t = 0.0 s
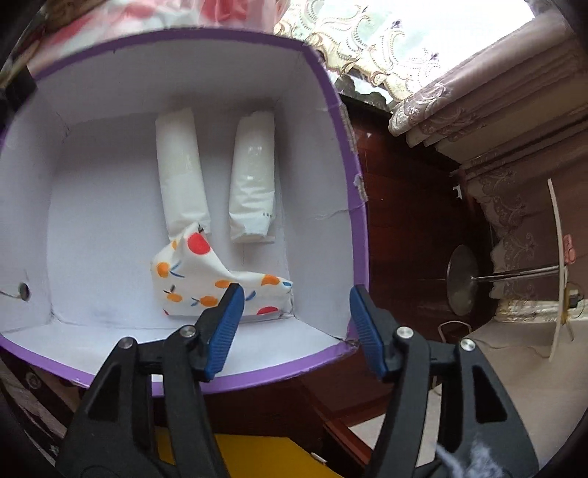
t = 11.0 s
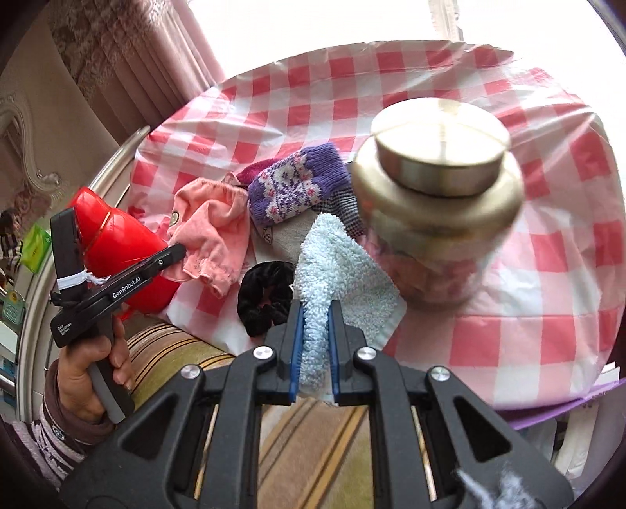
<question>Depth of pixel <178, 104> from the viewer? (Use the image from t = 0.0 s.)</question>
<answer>0.198 metres</answer>
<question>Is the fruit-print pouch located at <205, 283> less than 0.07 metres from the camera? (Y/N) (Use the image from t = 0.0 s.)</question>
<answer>N</answer>
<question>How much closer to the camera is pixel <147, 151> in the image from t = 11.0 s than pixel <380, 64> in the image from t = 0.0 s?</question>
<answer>0.326 metres</answer>
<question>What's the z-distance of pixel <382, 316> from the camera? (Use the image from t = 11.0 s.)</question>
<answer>0.144 metres</answer>
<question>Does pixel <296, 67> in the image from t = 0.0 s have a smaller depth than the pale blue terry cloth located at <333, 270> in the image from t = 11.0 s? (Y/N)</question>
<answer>N</answer>
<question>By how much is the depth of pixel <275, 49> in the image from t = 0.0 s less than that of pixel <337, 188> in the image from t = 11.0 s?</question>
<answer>0.120 metres</answer>
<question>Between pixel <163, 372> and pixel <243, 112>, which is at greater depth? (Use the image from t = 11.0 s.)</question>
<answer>Pixel <243, 112></answer>
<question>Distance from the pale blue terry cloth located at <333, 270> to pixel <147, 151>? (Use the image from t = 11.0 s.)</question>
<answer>0.551 metres</answer>
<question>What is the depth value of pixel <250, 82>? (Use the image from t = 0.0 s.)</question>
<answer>0.191 metres</answer>
